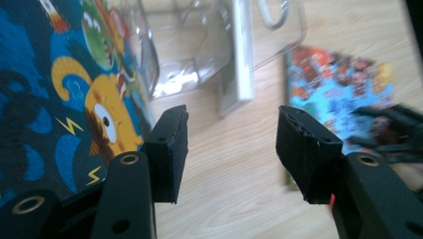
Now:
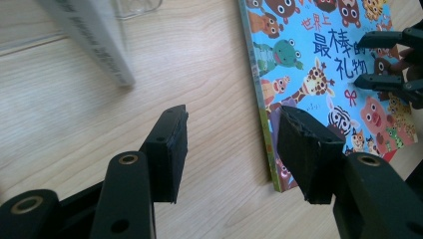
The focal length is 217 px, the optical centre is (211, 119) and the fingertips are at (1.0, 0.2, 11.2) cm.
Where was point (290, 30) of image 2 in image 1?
[315, 96]
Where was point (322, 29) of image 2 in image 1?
[336, 98]
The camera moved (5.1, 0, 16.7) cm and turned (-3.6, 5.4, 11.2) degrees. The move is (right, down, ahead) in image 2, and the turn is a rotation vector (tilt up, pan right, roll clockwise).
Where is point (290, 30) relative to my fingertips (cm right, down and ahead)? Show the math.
In image 1: (315, 96)
Lens distortion: small
Corrected for the turn = (315, 96) rotated by (3.6, -5.4, -11.2) degrees = (285, 66)
Shift in y = 66 - 30 = 36 px
Pixels from centre = 66 - 119 = -53 px
Depth = (focal length * move down - pixels from centre * move ahead) / shift = (217 * 0 - (-53) * 16.7) / 36 = (0 - (-885.1)) / 36 = 885.1 / 36 = 24.6 cm
Right of the camera = (x - centre x) * depth / focal length = (290 - 211) * 24.6 / 217 = 9.0 cm
Down from the camera = (y - centre y) * depth / focal length = (30 - 119) * 24.6 / 217 = -10.1 cm
From the fingertips = (right, down, depth) - fingertips = (9.0, -10.1, 24.6) - (1.0, 0.2, 11.2) = (8.0, -10.3, 13.4) cm
Would the fingertips close on that exact spot? no
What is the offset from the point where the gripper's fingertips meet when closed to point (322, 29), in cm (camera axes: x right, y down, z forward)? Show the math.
In image 1: (336, 98)
Lens distortion: small
Corrected for the turn = (336, 98) rotated by (3.6, -5.4, -11.2) degrees = (304, 64)
Shift in y = 64 - 29 = 35 px
Pixels from centre = 64 - 119 = -55 px
Depth = (focal length * move down - pixels from centre * move ahead) / shift = (217 * 0 - (-55) * 16.7) / 35 = (0 - (-918.5)) / 35 = 918.5 / 35 = 26.2 cm
Right of the camera ≈ 13.5 cm
Down from the camera ≈ -11.0 cm
From the fingertips = (right, down, depth) - fingertips = (13.5, -11.0, 26.2) - (1.0, 0.2, 11.2) = (12.5, -11.2, 15.0) cm
Would the fingertips close on that exact spot? no
